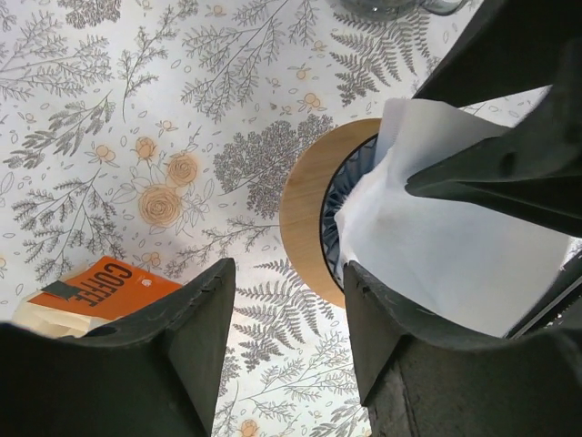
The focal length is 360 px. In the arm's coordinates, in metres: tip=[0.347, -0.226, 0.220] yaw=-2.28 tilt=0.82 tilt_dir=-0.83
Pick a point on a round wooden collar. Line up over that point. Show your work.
Round wooden collar: at (312, 173)
Going straight down, the gripper lands at: (260, 230)
Offset right in the picture: about 0.022 m
Offset up in the picture: about 0.044 m
Picture right, in the arm's axes = (cos(yaw), sin(yaw)) = (cos(-2.28), sin(-2.28)) = (-0.651, -0.759)
Picture up, in the arm's axes = (-sin(yaw), cos(yaw)) = (0.759, -0.651)
Move = offset right * picture right + offset up * picture up = 0.022 * (-0.651, -0.759) + 0.044 * (0.759, -0.651) = (0.019, -0.045) m
Target = tip + move = (0.347, -0.226) + (0.019, -0.045) = (0.366, -0.271) m
Length of the move = sqrt(0.019^2 + (-0.045)^2) = 0.049 m
Lined up before the move (within 0.02 m)? 0.049 >= 0.02, so no
